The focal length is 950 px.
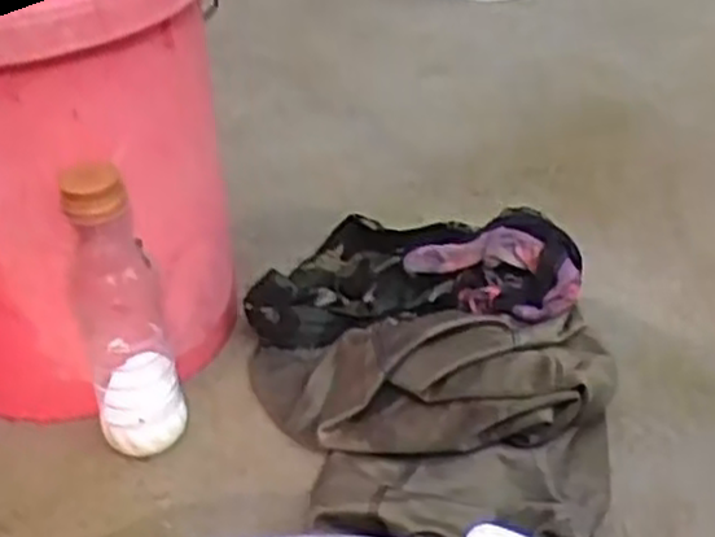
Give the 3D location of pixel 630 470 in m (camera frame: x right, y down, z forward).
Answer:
(0.210, 0.155, 0.727)

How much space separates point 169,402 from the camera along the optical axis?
75.6 centimetres

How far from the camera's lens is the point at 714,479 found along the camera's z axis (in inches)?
28.25

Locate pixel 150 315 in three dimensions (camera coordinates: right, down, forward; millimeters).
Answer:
(-156, 36, 728)

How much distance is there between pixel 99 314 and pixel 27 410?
6.42 inches

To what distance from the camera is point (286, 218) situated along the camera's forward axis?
1.089 metres

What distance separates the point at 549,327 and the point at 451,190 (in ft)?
1.139

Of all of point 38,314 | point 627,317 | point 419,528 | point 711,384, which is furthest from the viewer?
point 627,317

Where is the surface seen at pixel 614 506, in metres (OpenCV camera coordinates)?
(0.187, 0.173, 0.686)

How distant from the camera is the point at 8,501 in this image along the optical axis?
0.741 meters

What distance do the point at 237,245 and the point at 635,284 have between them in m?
0.395

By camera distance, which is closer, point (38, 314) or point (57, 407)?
point (38, 314)

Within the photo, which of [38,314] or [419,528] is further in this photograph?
[38,314]

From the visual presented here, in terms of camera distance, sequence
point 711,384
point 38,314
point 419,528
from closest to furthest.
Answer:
point 419,528, point 38,314, point 711,384

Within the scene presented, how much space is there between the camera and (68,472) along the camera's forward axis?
0.758m

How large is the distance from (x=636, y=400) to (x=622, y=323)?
4.14 inches

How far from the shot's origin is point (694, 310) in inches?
34.45

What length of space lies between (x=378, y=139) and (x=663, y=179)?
13.50 inches

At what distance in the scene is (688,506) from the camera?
691 millimetres

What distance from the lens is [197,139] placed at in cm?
75.9

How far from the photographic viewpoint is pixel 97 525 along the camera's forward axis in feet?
2.314

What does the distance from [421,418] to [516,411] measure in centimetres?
7.4
